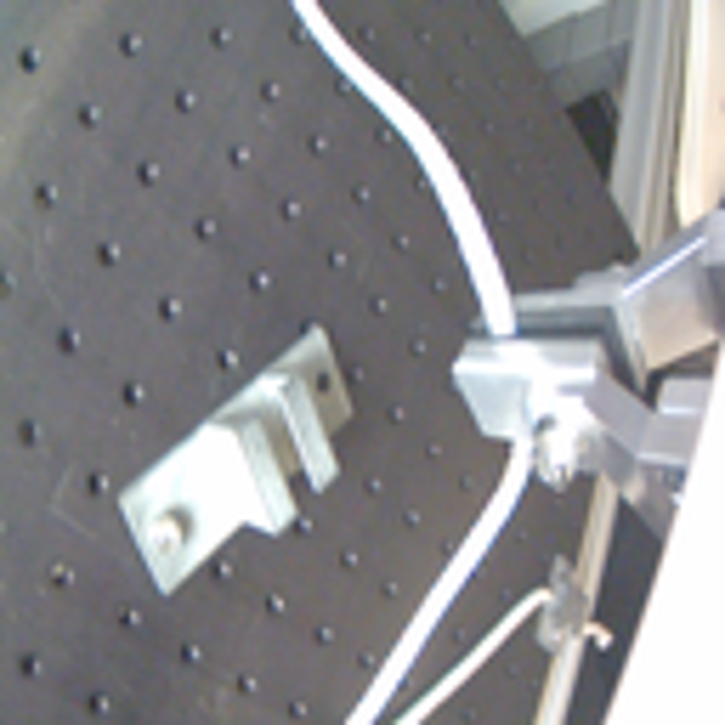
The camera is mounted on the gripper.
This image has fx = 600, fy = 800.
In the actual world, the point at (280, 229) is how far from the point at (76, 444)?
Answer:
3.7 in.
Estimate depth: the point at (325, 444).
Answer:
7.8 in.
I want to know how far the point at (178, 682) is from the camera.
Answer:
7.6 in.
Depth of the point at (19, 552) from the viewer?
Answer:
6.4 in.
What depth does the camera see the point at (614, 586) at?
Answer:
15.4 in.
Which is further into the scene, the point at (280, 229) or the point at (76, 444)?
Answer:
The point at (280, 229).
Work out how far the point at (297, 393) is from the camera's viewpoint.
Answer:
7.6 in.
